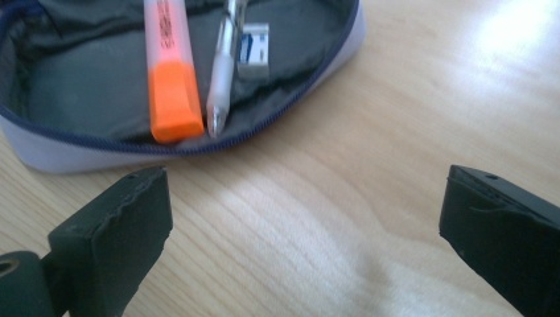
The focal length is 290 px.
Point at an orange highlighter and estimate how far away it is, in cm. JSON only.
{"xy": [171, 73], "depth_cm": 14.9}
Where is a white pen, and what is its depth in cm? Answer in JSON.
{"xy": [223, 73], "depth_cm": 16.0}
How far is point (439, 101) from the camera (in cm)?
17.5
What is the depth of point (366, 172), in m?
0.148
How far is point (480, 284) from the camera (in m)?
0.121
